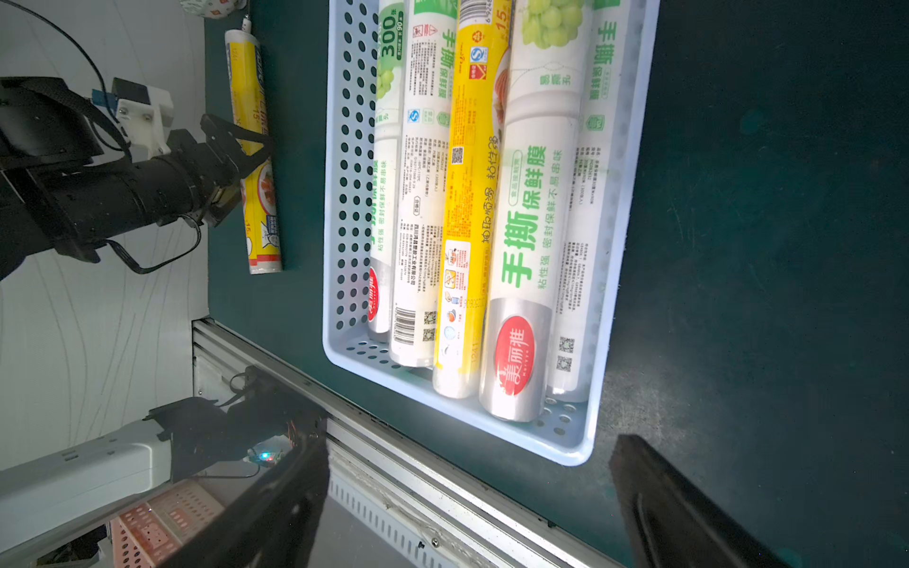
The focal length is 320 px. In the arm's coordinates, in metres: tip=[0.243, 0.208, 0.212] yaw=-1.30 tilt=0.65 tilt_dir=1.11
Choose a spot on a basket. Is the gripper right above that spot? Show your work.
Basket: at (556, 436)
Going straight down, the gripper lands at: (578, 344)
Offset right in the picture: about -0.009 m
Offset up in the picture: about -0.055 m
Picture right, in the arm's axes = (cos(yaw), sin(yaw)) = (cos(-1.30), sin(-1.30)) = (0.267, -0.964)
Picture up, in the arm's axes = (-sin(yaw), cos(yaw)) = (0.964, 0.267)
Move = offset right * picture right + offset up * picture up = -0.009 * (0.267, -0.964) + (-0.055) * (0.964, 0.267) = (-0.055, -0.006) m
Target = tip + move = (0.243, 0.208) + (-0.055, -0.006) = (0.188, 0.202) m
Length of the move = sqrt((-0.055)^2 + (-0.006)^2) = 0.055 m
Lined up (within 0.02 m)? 0.055 >= 0.02, so no
